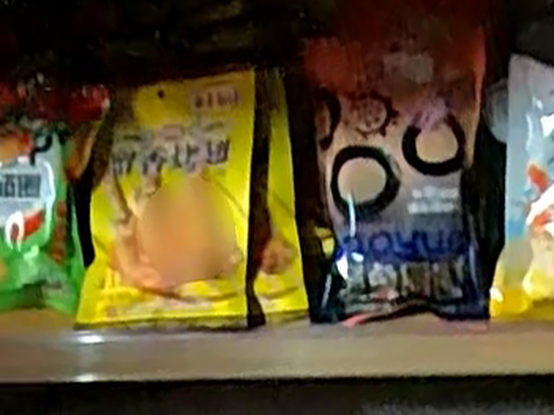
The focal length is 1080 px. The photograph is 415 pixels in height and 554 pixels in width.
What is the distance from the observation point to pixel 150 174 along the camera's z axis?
949 mm

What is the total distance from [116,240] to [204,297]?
3.82 inches

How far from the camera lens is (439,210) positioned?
87.6 cm

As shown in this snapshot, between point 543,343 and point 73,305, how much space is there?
0.397m

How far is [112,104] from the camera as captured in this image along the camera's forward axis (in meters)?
0.965

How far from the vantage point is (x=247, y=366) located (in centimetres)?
87.0

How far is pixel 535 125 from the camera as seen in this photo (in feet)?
2.845

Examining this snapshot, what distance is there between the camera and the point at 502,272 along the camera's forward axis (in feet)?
2.849

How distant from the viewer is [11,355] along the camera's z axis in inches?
36.12

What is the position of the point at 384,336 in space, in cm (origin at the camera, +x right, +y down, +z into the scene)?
(8.6, 10.3, 85.8)

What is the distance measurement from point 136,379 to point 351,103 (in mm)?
290

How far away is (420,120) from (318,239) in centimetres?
13.2

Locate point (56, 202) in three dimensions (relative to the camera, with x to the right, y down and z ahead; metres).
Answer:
(-0.182, -0.003, 0.903)

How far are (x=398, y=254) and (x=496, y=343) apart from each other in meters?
0.107

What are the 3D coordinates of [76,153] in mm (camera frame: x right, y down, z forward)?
(-180, -48, 989)

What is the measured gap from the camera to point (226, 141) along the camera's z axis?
2.995 feet

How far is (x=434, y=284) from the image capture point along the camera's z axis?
862mm
